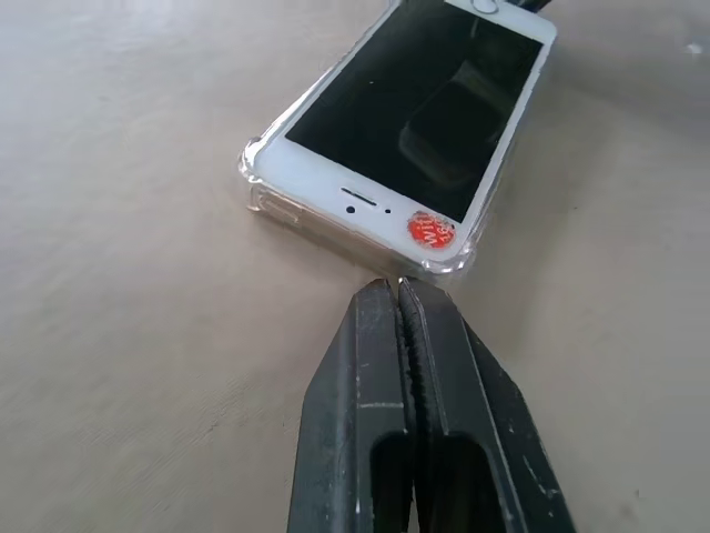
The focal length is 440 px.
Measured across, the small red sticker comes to 1.2 cm.
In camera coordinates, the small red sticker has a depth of 10.7 cm.
